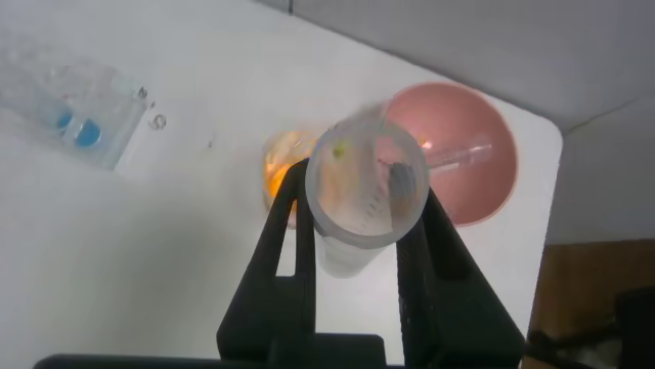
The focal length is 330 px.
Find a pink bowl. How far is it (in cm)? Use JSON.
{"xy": [442, 112], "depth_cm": 36.7}
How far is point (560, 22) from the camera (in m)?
0.306
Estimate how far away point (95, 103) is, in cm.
34.3
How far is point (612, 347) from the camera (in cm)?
86.2
